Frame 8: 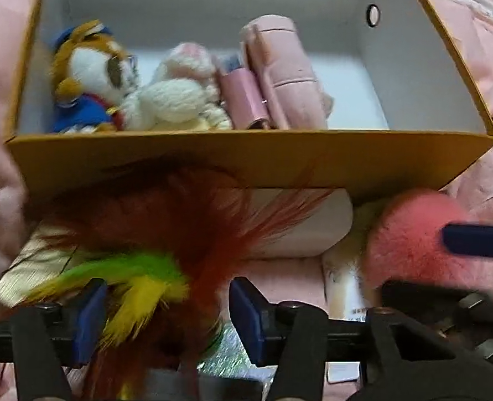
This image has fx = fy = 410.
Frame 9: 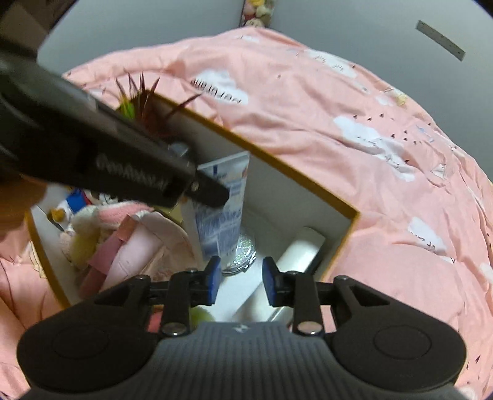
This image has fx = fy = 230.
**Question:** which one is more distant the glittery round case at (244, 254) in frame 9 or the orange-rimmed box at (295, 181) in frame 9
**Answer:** glittery round case

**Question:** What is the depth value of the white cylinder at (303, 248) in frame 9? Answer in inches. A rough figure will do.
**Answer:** 8

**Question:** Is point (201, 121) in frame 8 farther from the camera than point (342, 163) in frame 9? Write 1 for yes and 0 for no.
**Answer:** 0

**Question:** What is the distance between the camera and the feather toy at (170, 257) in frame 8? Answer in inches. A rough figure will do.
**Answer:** 7

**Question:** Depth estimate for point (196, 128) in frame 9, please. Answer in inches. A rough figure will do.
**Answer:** 9

